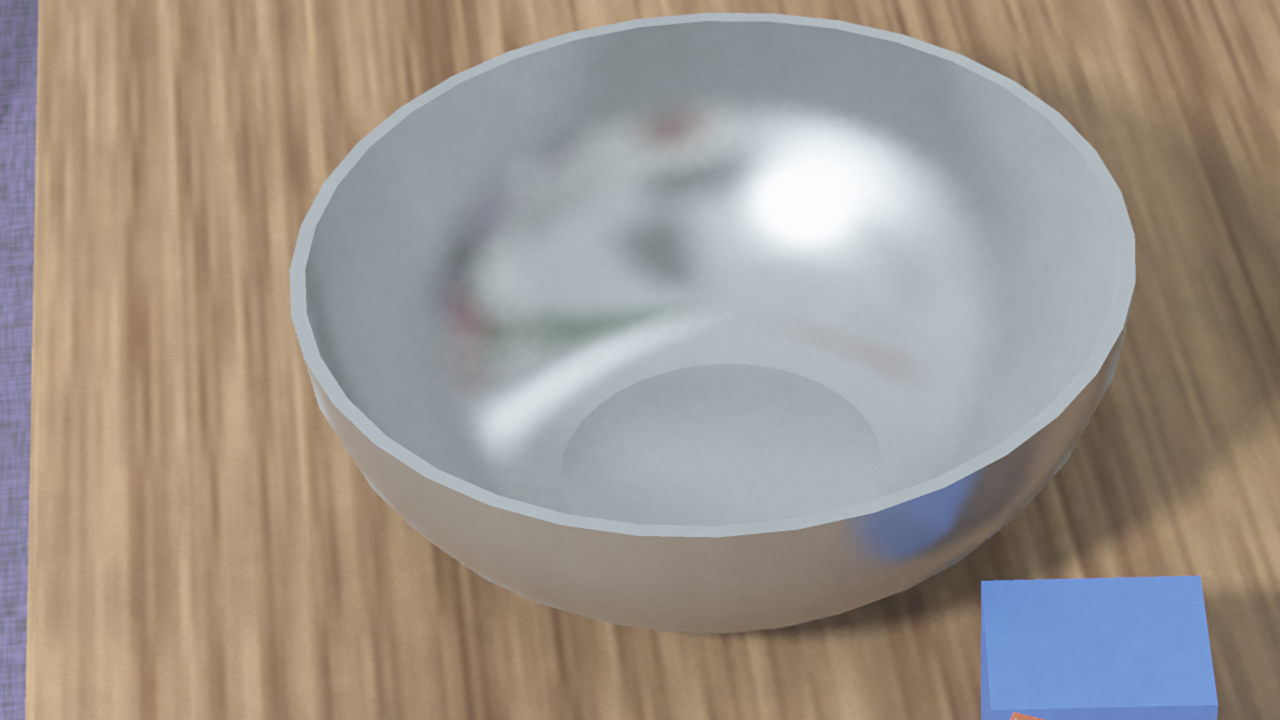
Query: how far away is the block at (1096, 649) from the camera in this shot
a: 149.8 centimetres
b: 69.4 centimetres
Result: b
Query: how far away is the bowl at (714, 314) from the camera in this shot
a: 212.0 centimetres
b: 81.6 centimetres
c: 341.8 centimetres
d: 131.5 centimetres
Result: b
Query: how far away is the surface at (969, 138) from the camera in this shot
a: 38.7 centimetres
b: 18.8 centimetres
c: 79.6 centimetres
Result: c
Query: how far away is the surface at (166, 613) from the camera in this shot
a: 38.7 centimetres
b: 19.6 centimetres
c: 76.3 centimetres
Result: c
Query: how far away is the surface at (387, 410) from the camera in this shot
a: 43.5 centimetres
b: 77.0 centimetres
Result: b
Query: how far away is the surface at (1195, 186) from the camera in this shot
a: 39.4 centimetres
b: 85.2 centimetres
c: 18.2 centimetres
d: 8.4 centimetres
Result: b
Query: What's the depth of the surface at (575, 195) in this frame?
a: 81.5 centimetres
b: 53.6 centimetres
c: 35.3 centimetres
Result: a
